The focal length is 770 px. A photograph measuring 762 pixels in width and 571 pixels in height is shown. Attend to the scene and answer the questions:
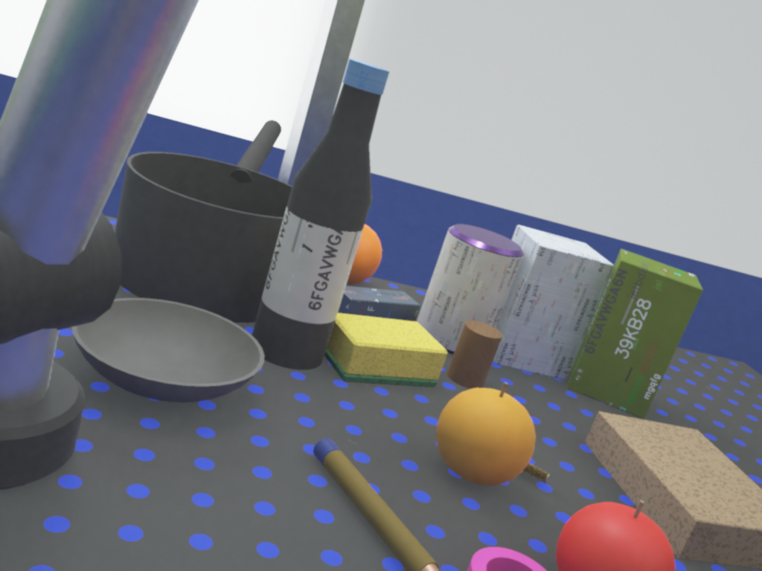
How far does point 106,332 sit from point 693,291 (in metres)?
0.486

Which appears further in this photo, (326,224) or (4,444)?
(326,224)

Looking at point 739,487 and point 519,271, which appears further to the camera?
point 519,271

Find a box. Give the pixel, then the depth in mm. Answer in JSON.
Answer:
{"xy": [683, 488], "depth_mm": 527}

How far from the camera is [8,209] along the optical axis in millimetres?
328

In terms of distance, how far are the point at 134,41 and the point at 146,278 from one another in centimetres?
34.4

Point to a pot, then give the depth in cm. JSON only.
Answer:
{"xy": [199, 233], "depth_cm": 60.0}

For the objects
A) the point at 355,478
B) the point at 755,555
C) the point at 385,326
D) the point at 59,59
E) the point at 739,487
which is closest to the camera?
the point at 59,59

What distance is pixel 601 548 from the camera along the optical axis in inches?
15.62

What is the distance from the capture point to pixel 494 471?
19.04 inches

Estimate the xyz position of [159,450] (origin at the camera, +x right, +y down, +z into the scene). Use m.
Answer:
(-0.126, 0.094, 0.439)

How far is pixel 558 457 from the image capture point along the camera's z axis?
1.917 feet

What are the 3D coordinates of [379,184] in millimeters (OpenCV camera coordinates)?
(-12, -655, 4952)

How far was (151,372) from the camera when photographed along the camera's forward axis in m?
0.510

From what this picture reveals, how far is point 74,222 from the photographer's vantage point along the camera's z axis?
1.121 ft

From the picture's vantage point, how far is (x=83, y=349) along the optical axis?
461mm

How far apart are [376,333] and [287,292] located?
8.6 centimetres

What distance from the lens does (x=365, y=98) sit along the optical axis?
0.541m

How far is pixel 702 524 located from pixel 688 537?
1.2 centimetres
